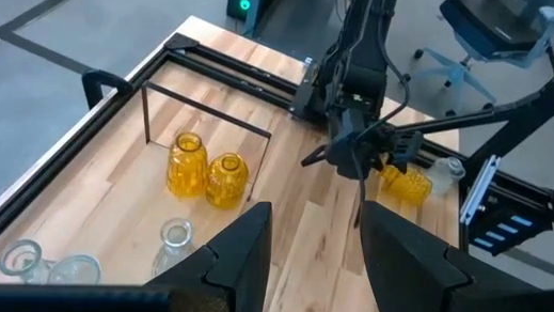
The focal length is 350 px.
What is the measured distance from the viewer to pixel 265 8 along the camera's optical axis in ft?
7.18

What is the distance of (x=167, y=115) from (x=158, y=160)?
0.15 m

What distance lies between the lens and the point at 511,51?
6.075 feet

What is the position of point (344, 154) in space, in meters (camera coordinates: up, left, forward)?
(0.002, -0.099, 0.506)

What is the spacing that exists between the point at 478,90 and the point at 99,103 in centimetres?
246.0

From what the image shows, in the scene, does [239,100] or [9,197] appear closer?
[9,197]

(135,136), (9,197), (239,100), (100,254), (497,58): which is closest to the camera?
(100,254)

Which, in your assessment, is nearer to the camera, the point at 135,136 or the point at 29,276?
the point at 29,276

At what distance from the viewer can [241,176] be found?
0.51m

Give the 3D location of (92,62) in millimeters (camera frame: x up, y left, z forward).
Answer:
(510, 1006, 1912)

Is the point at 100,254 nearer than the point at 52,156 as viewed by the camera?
Yes

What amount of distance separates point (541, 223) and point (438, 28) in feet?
8.58

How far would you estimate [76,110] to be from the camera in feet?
5.57

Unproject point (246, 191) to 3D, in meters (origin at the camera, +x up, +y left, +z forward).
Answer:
(-0.064, 0.054, 0.619)

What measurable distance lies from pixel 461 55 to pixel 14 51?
3.03 meters

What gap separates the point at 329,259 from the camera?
59.9 cm

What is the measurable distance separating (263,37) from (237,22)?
0.39 metres

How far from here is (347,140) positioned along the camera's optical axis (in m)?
0.49

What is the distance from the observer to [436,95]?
2.35 meters

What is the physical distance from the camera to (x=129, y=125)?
67.1 cm

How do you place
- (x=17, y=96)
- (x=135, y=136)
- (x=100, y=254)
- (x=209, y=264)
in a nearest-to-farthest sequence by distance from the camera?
(x=209, y=264)
(x=100, y=254)
(x=135, y=136)
(x=17, y=96)

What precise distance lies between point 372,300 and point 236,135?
15.84 inches

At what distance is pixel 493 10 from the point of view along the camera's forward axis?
78.27 inches
